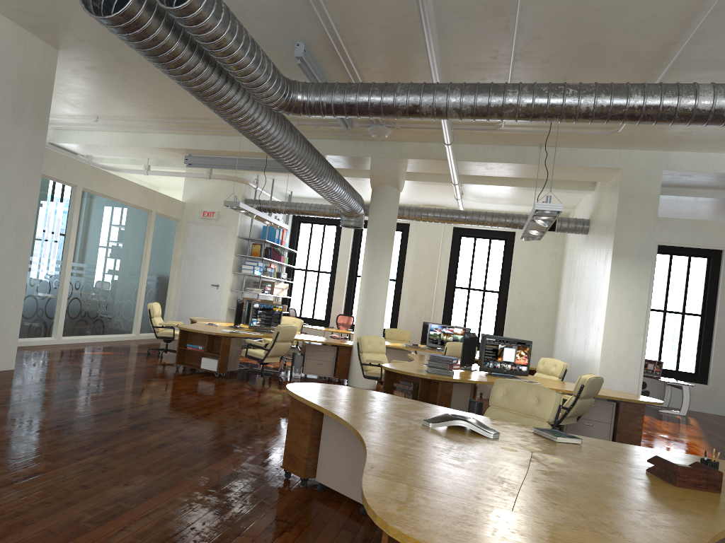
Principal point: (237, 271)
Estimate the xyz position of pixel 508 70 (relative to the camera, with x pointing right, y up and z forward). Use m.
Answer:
(3.18, 2.35, 7.34)

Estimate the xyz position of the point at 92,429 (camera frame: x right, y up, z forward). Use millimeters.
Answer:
(-1363, -1491, 5915)

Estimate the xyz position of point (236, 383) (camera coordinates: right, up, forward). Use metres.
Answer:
(0.00, -1.77, 9.92)

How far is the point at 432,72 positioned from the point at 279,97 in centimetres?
171

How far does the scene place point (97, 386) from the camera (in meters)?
8.13

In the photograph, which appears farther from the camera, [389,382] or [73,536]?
[389,382]

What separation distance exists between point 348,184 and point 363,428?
841 centimetres

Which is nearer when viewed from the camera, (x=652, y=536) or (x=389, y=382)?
(x=652, y=536)

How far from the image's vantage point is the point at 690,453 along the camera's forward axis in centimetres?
893

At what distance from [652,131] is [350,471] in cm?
737

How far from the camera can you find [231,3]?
6.54 meters

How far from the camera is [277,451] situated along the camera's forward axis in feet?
19.7

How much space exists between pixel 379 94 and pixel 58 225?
729 centimetres

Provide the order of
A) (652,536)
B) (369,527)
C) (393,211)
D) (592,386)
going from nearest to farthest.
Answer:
(652,536) → (369,527) → (592,386) → (393,211)

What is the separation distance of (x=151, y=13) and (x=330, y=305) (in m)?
14.5

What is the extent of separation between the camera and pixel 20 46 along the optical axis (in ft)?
26.3

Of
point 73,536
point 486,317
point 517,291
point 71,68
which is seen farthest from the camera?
point 486,317

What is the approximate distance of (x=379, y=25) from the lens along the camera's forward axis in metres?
6.60

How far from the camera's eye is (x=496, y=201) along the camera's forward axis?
1540 centimetres

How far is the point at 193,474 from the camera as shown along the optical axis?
16.2 feet

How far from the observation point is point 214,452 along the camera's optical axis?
5679mm

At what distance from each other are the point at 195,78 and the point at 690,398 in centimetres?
1533

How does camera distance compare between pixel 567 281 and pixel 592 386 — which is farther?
pixel 567 281
